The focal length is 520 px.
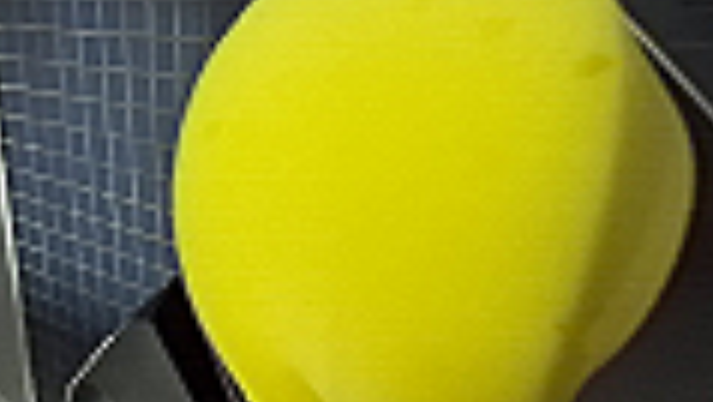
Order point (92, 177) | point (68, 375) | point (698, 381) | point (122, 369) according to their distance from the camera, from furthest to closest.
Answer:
point (68, 375) → point (92, 177) → point (122, 369) → point (698, 381)

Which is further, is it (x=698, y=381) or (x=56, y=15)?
(x=56, y=15)

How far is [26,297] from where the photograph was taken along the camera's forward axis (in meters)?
1.037

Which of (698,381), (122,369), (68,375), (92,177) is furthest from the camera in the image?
(68,375)

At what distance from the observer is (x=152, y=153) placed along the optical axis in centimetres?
77.2

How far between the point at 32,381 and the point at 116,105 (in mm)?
740

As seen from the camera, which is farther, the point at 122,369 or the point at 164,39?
the point at 164,39

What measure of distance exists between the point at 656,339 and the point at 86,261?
35.87 inches

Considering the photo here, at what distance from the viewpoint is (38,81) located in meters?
0.853

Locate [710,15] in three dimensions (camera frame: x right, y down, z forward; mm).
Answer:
(294, -156, 470)

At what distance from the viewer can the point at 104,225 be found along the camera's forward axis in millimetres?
865

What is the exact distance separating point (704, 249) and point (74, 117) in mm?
873

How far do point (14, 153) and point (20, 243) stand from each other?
0.191 metres

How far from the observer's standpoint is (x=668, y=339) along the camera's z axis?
10.12 inches

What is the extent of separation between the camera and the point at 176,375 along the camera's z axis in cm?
45.0

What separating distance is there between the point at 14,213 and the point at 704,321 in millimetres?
1114

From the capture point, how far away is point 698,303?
0.249 m

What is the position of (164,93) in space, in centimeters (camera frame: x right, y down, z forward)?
(-27.7, -15.6, 73.2)

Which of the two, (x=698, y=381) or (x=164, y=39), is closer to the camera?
(x=698, y=381)

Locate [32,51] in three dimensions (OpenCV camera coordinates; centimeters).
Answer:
(-55.3, -25.7, 84.4)

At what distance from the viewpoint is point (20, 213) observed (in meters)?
0.973

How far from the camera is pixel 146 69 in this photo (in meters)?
0.738

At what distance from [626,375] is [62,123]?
0.887 m
